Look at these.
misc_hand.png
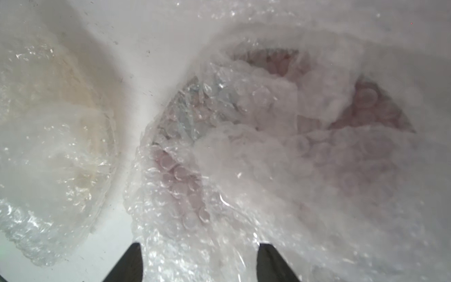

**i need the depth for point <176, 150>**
13.8 centimetres.

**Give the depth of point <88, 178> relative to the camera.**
15.9 centimetres.

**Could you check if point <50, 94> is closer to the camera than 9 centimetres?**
Nope.

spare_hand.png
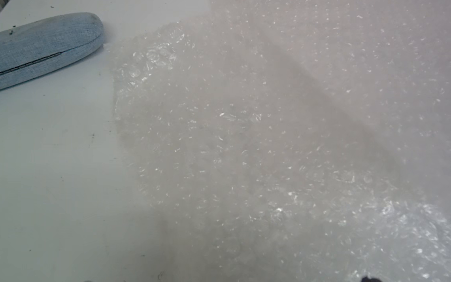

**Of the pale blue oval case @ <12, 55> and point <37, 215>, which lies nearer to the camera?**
Point <37, 215>.

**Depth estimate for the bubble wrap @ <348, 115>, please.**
21.2 centimetres.

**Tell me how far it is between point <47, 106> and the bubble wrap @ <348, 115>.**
27.0 centimetres.

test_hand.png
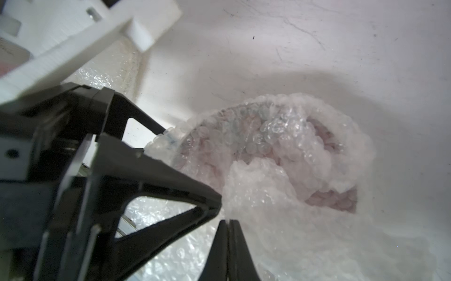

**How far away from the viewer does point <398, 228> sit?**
13.7 centimetres.

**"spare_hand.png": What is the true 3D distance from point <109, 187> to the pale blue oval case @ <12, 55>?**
16.6 centimetres.

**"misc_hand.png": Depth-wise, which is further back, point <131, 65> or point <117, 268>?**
Point <131, 65>.

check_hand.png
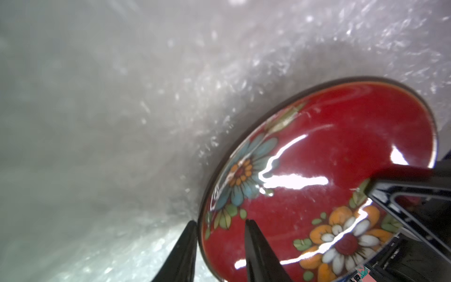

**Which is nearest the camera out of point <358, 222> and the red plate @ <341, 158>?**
The red plate @ <341, 158>.

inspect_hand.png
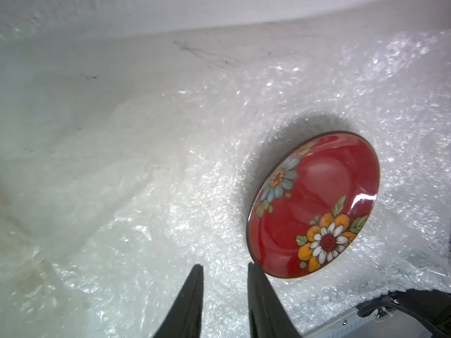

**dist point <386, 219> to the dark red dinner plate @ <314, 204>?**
14.9 centimetres.

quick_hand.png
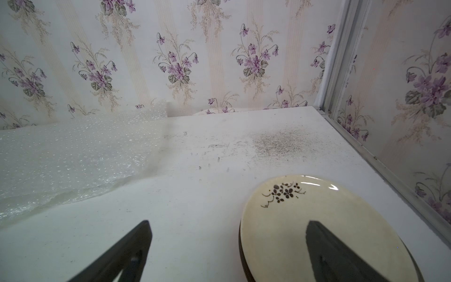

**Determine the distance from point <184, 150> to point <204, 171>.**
8.1 centimetres.

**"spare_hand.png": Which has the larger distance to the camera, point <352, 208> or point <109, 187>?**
Point <109, 187>.

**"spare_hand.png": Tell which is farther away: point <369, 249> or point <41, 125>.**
Point <41, 125>.

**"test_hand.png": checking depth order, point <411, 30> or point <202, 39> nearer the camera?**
Point <411, 30>.

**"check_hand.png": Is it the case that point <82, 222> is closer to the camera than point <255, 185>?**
Yep.

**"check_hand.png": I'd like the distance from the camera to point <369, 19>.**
10.1 centimetres.

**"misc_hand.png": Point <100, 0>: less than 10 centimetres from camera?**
Nope.

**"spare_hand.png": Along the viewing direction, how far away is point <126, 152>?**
21.4 centimetres.

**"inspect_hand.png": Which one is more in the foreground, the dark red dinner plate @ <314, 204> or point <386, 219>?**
The dark red dinner plate @ <314, 204>.

